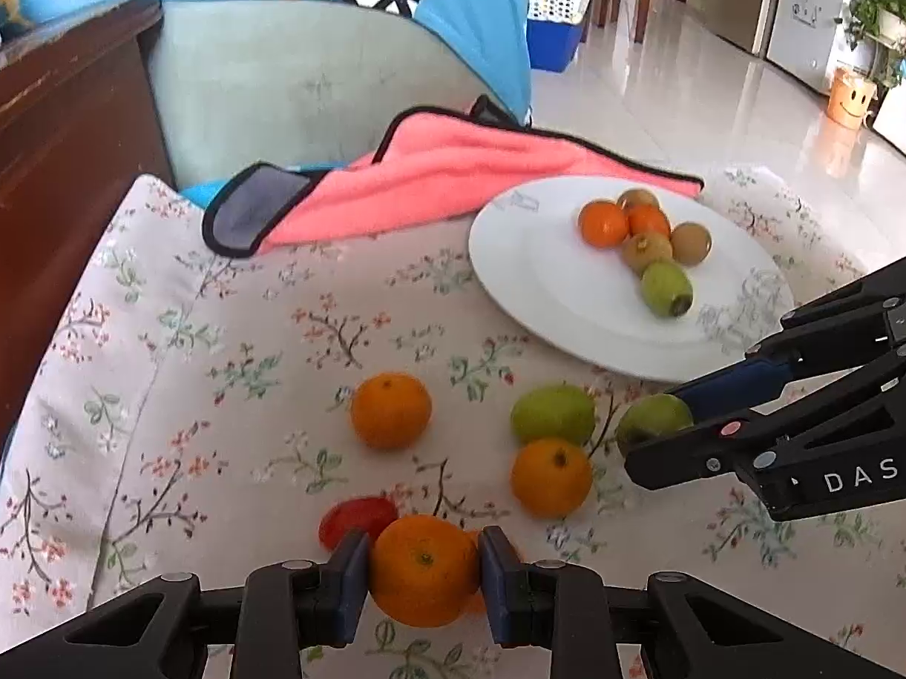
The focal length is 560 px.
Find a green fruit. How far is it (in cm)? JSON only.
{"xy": [557, 408], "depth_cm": 22.3}
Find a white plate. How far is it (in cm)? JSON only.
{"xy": [569, 291], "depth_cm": 30.0}
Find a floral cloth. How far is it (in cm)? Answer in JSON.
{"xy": [186, 435], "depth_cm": 24.4}
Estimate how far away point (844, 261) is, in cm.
35.0
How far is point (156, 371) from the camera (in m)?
0.275
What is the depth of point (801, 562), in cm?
19.7
